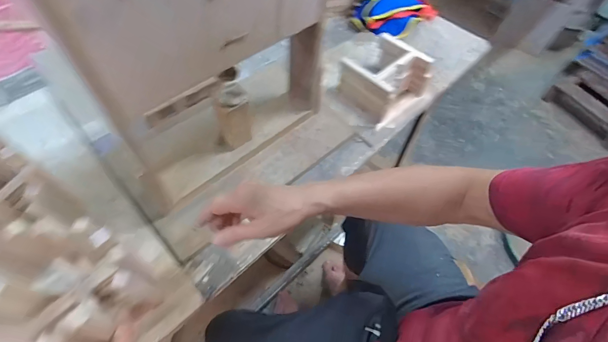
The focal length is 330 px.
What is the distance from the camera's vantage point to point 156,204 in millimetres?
609

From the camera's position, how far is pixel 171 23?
0.38 m

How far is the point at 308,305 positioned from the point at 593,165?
3.311 feet

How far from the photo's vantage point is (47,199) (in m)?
0.46

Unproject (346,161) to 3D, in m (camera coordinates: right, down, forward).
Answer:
(0.092, -0.021, 0.711)

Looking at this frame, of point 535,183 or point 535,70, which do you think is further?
point 535,70

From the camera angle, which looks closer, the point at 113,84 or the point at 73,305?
the point at 113,84

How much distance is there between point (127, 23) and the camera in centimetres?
34.0

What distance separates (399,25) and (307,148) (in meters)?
0.51

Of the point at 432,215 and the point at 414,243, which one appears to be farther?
the point at 414,243

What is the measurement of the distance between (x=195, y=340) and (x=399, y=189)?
0.92 metres

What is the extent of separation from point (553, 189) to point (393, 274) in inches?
14.36

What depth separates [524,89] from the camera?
170.3cm

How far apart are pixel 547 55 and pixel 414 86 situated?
147.6 centimetres

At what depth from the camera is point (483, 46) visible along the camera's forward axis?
0.89 meters

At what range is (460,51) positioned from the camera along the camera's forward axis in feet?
2.87

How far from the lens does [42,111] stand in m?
0.72

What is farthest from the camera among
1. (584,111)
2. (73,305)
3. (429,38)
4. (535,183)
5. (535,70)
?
(535,70)

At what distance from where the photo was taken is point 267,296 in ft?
3.35

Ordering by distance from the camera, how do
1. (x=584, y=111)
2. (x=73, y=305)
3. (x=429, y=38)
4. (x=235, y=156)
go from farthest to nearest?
(x=584, y=111) → (x=429, y=38) → (x=235, y=156) → (x=73, y=305)

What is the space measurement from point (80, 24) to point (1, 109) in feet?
1.96

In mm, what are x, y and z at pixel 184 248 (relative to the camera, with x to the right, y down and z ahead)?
(-222, 144, 602)

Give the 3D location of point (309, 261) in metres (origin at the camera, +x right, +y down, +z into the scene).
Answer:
(0.019, 0.310, 1.113)
